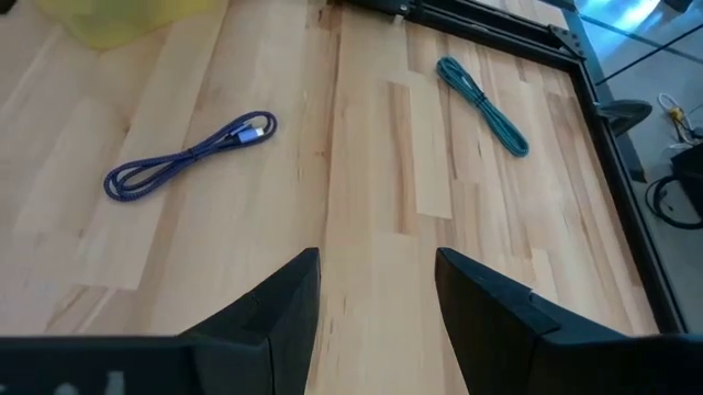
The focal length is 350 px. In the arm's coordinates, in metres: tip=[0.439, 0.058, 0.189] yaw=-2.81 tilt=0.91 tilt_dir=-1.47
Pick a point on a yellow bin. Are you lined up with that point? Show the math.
Yellow bin: pixel (105, 22)
Spot straight below the gripper: (289, 343)
Offset right in the image: about -0.201 m
Offset up in the image: about 0.265 m
Image right, in the arm's axes = (cos(yaw), sin(yaw)) = (cos(-2.81), sin(-2.81)) = (-0.946, -0.326)
Image up, in the arm's axes = (-sin(yaw), cos(yaw)) = (0.326, -0.946)
Move = offset right * image right + offset up * image up = -0.201 * (-0.946, -0.326) + 0.265 * (0.326, -0.946) = (0.277, -0.185) m
New position = tip + move = (0.439, 0.058) + (0.277, -0.185) = (0.716, -0.127) m
Length of the move = sqrt(0.277^2 + (-0.185)^2) = 0.333 m
Lined up (within 0.02 m)? 0.333 >= 0.02, so no
